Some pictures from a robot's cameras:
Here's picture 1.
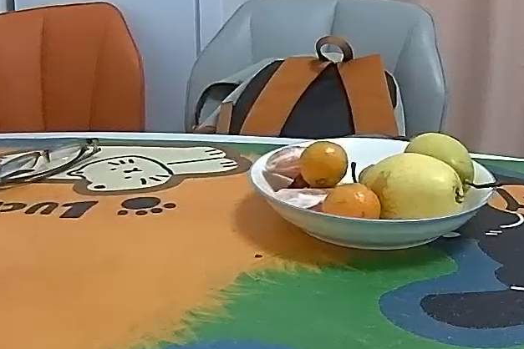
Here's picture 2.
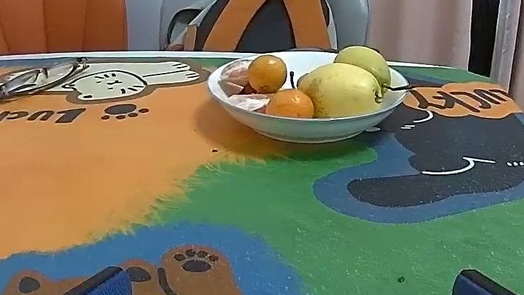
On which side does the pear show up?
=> Right.
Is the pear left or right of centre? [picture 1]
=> Right.
